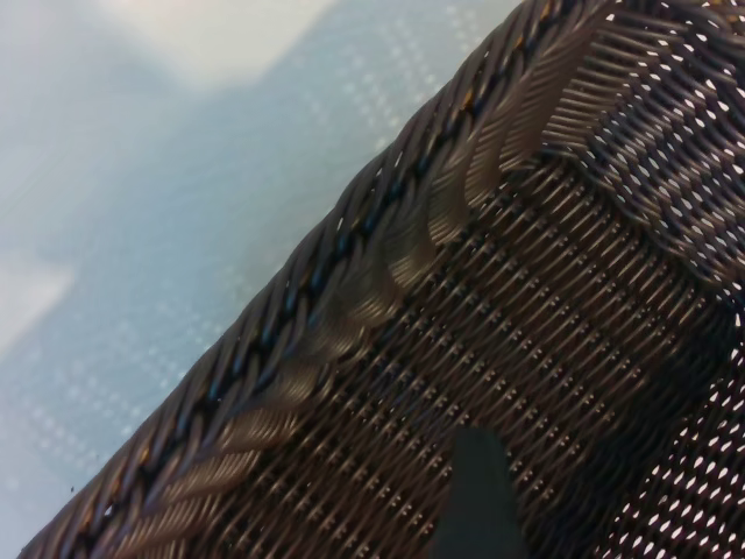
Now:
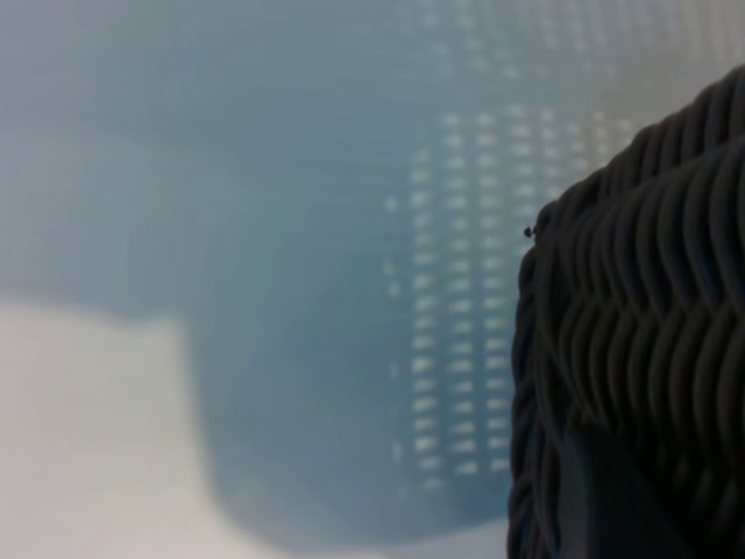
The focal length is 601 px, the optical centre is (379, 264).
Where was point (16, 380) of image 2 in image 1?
[68, 321]
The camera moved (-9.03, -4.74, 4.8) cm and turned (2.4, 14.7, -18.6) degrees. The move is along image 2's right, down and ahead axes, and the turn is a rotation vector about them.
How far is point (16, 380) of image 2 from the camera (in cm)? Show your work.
In image 1: (68, 321)
Lens distortion: small
With the camera's turn undone = (68, 321) rotated by (-2.4, -14.7, 18.6) degrees = (-168, 209)
Parallax in x = -168 − 16 = -184 px
Pixels from centre = -168 − 379 = -547 px
Depth = (focal length × move right − pixels from centre × move ahead) / parallax = (601 × (-9.03) − (-547) × 4.8) / (-184) = (-5427.03 − (-2625.6)) / (-184) = -2801.43 / (-184) = 15.2 cm
